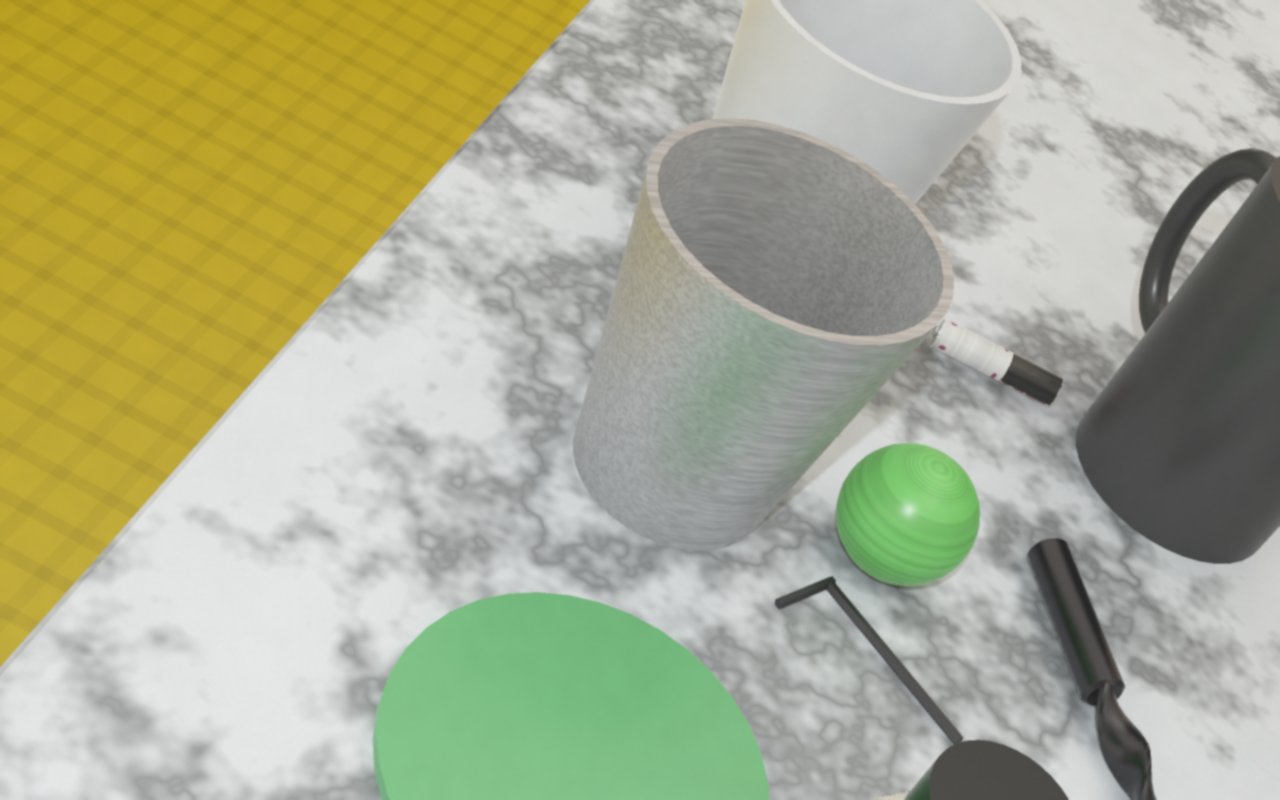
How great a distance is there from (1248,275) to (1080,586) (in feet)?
0.333

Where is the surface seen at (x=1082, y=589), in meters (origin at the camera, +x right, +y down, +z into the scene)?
(0.127, 0.054, 0.509)

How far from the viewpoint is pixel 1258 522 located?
1.795ft

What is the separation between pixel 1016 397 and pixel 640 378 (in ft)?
0.611

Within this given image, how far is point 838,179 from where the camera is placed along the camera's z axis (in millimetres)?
474

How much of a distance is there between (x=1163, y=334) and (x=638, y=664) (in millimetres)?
208

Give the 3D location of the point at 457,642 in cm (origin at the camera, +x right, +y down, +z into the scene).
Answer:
(-4.4, 5.8, 42.7)

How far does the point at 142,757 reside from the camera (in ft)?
1.249

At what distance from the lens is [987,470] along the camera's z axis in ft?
1.811

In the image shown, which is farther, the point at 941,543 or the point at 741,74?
the point at 741,74

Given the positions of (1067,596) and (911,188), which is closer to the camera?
(1067,596)

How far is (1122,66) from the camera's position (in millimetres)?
786

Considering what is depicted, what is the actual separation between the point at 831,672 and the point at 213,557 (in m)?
0.163

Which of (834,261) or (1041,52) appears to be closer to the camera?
(834,261)

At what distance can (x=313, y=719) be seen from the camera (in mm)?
403

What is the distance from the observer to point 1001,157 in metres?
0.692

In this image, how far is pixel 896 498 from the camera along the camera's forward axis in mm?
475
